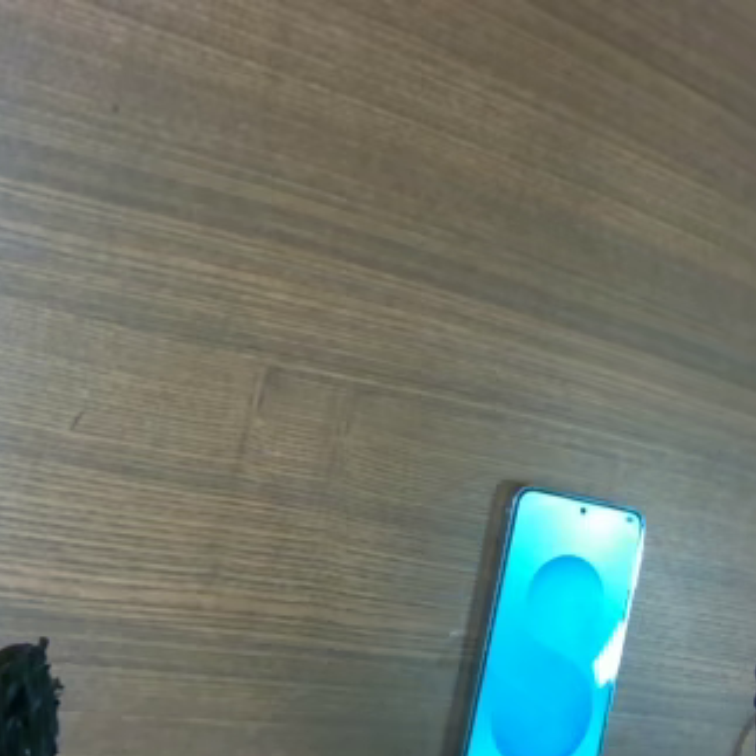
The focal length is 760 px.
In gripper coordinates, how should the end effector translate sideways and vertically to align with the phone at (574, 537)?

0.068 m right; 0.123 m down

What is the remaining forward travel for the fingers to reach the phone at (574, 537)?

0.212 m

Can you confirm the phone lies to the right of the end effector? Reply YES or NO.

YES

